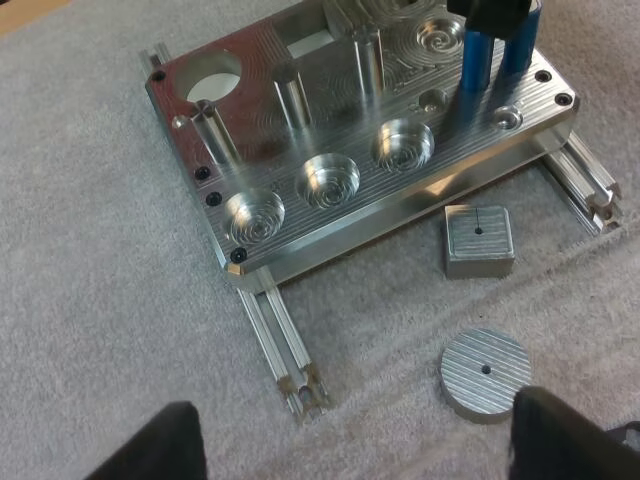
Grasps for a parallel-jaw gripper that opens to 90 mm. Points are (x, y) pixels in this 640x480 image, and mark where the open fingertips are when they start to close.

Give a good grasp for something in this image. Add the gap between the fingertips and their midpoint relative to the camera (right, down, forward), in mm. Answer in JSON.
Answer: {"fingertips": [[330, 68], [409, 71]], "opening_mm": 52, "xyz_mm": [24, -117, 394]}

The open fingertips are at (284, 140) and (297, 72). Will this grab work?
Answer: Yes

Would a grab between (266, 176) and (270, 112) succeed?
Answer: No

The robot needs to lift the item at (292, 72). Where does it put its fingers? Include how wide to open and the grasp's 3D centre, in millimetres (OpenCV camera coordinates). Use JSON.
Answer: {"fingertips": [[266, 114], [323, 97]], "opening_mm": 38, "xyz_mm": [-24, -93, 391]}

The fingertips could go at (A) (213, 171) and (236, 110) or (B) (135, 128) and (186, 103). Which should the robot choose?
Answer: A

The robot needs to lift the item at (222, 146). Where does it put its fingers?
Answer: [[190, 153], [244, 127]]

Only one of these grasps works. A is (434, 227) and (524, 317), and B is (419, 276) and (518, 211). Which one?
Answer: B

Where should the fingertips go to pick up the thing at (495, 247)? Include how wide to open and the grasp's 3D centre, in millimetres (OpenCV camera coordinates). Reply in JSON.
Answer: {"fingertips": [[424, 252], [526, 242]], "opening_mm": 66, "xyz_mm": [93, -2, 399]}

